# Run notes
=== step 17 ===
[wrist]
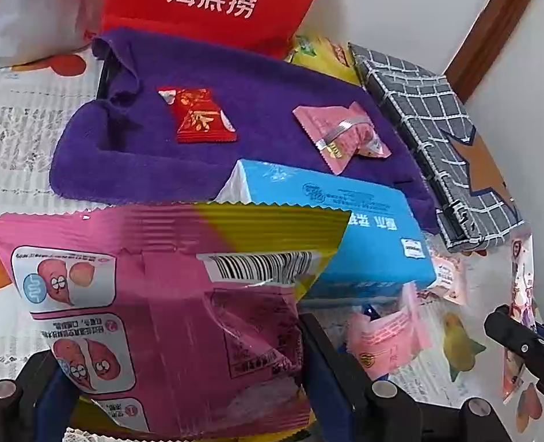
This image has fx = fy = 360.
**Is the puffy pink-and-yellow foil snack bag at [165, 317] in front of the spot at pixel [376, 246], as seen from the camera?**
yes

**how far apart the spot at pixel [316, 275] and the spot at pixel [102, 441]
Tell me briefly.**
Estimated: 14.3 cm.

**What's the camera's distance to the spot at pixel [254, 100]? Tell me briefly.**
It's about 38.2 cm away.

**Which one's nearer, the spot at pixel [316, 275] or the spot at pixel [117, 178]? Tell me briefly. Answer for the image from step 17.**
That's the spot at pixel [316, 275].

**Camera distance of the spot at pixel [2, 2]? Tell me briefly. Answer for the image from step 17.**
Depth: 19.9 cm.

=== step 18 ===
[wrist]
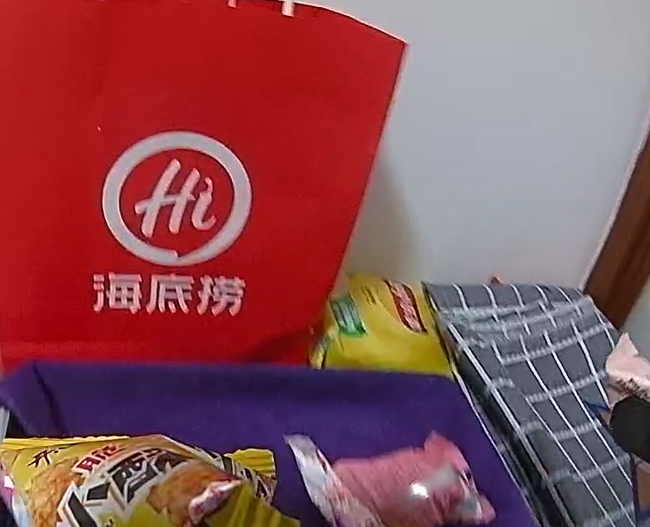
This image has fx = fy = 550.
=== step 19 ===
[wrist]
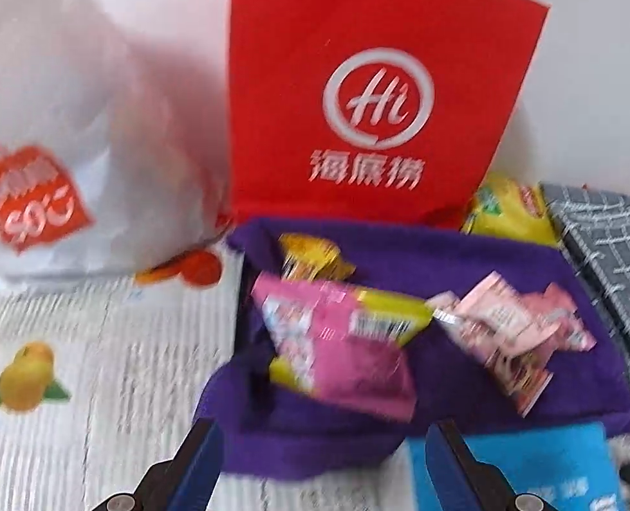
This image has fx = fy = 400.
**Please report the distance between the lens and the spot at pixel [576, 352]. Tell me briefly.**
That's 30.0 cm.

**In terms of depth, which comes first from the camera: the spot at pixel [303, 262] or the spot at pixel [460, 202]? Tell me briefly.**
The spot at pixel [303, 262] is the nearer one.

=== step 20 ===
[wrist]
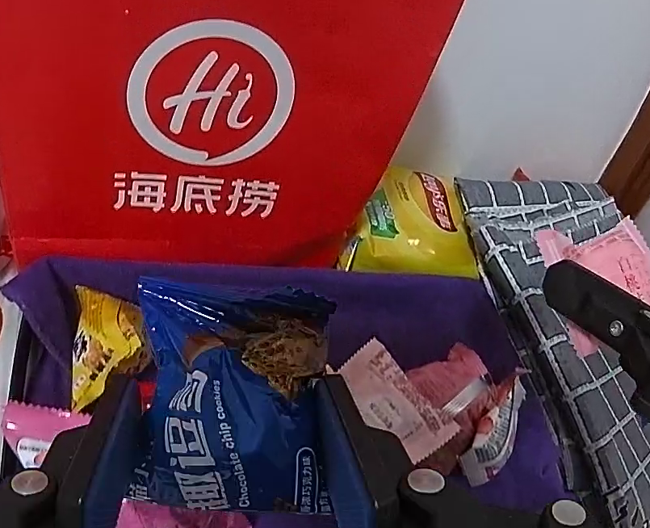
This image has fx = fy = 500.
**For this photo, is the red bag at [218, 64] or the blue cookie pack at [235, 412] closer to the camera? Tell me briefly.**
The nearer one is the blue cookie pack.

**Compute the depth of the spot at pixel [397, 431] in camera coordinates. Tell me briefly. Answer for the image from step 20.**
The depth is 27.0 cm.

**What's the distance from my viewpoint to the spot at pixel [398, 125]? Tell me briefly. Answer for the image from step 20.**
The spot at pixel [398, 125] sits about 27.5 cm away.

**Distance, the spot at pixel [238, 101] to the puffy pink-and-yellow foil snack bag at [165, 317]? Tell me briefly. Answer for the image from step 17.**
They're about 32.7 cm apart.

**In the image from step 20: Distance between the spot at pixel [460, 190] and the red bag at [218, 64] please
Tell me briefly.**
Looks like 28.5 cm.

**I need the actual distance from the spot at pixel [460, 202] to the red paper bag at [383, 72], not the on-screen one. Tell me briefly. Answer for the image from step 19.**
Somewhere around 14.9 cm.

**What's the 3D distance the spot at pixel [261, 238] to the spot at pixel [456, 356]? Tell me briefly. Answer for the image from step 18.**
Approximately 21.4 cm.

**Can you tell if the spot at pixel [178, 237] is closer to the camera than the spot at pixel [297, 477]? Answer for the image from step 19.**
no

